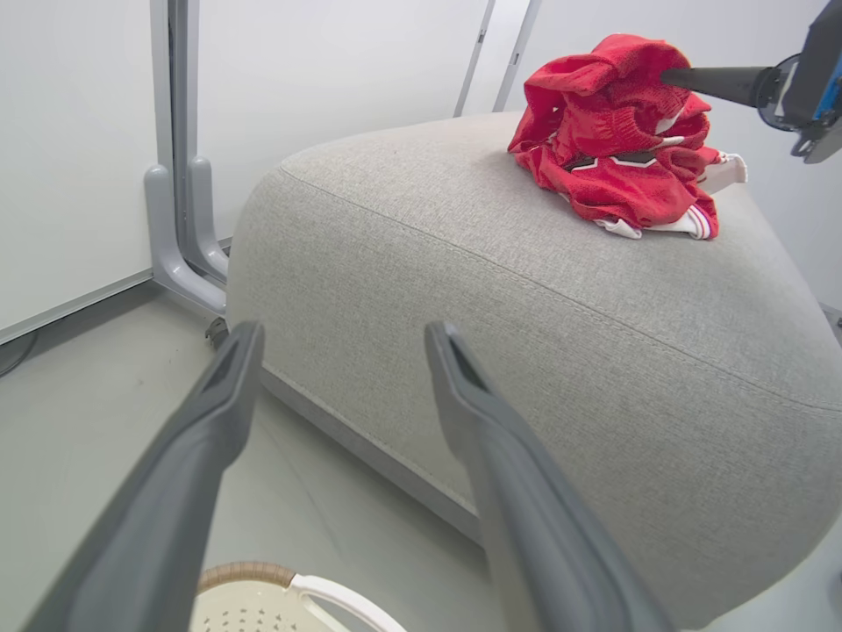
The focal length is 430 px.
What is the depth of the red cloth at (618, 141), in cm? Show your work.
Physical size ≈ 14.8 cm
Endpoints: (609, 219), (632, 35)
Apparent size = √((632 − 609)² + (219 − 35)²) = 185 px
Depth = focal length × physical size / apparent size = 430 × 14.8 / 185 = 34.4 cm
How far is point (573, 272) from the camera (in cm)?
31.6
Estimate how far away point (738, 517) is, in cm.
26.6
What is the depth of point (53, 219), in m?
0.52
